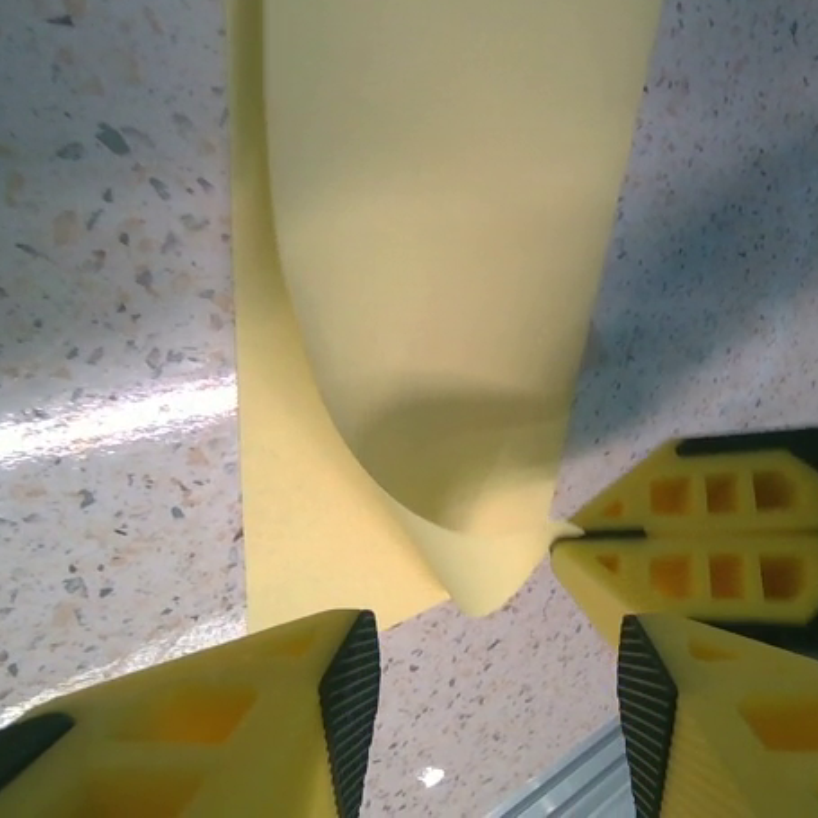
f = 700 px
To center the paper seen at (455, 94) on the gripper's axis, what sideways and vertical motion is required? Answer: left 0.9 centimeters, up 6.1 centimeters
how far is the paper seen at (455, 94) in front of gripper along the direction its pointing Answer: 8.2 centimeters
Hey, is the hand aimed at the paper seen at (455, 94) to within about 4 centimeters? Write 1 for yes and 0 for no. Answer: 0
